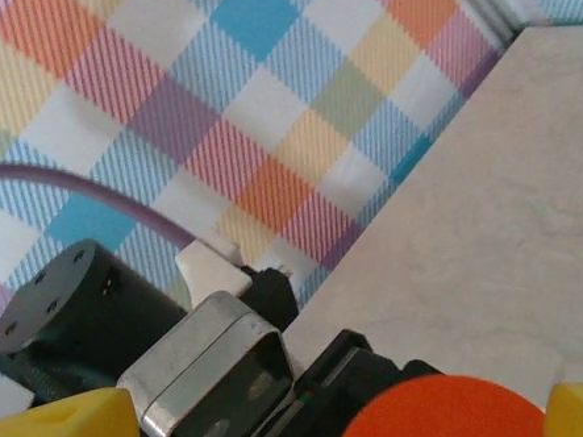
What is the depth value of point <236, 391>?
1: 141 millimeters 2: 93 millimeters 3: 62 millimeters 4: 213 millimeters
1
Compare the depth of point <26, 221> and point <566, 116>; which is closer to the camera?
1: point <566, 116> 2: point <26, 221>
1
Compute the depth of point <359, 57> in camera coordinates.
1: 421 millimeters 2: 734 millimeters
2
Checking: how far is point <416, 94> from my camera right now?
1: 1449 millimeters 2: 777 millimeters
2
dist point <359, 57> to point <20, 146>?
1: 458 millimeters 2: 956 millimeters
1
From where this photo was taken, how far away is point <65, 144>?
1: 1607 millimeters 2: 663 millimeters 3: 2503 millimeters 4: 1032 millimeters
2
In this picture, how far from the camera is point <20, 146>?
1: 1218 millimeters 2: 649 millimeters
2
